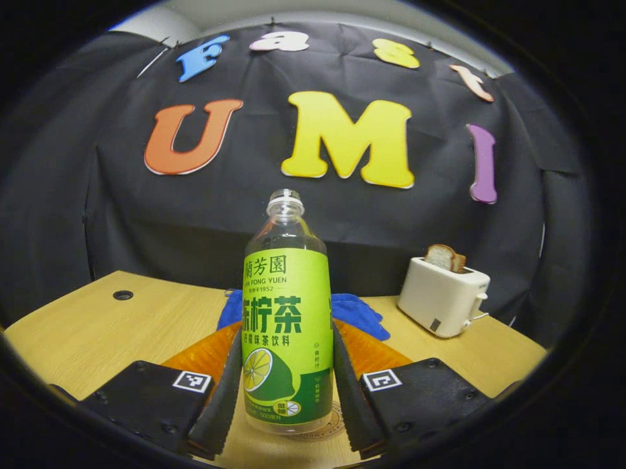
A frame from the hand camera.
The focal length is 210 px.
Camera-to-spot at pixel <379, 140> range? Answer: 444 mm
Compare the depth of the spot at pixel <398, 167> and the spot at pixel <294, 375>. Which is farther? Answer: The spot at pixel <398, 167>
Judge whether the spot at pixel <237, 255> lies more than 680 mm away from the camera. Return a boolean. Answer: False
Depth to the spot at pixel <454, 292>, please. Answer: 313 mm
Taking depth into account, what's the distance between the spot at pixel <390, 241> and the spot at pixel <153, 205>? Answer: 607 mm
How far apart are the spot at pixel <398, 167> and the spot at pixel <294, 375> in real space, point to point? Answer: 511 mm
